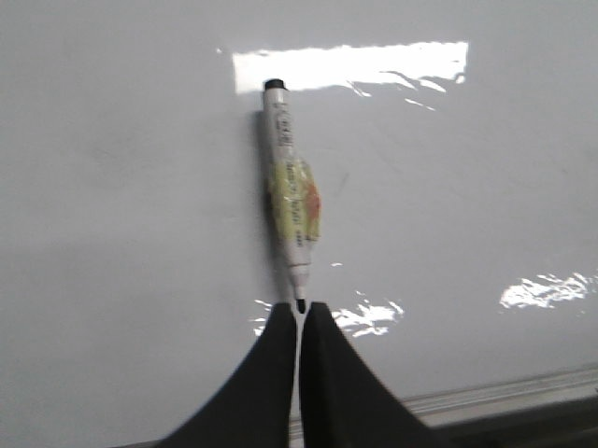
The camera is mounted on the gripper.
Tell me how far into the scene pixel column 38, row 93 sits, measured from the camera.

approximately 257 mm

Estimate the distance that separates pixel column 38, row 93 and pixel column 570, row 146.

approximately 334 mm

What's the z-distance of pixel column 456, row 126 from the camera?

approximately 302 mm

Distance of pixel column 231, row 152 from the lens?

approximately 272 mm

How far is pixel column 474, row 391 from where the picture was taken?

approximately 273 mm

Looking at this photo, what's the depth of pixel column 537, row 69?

approximately 320 mm

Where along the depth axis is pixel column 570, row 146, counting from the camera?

approximately 316 mm

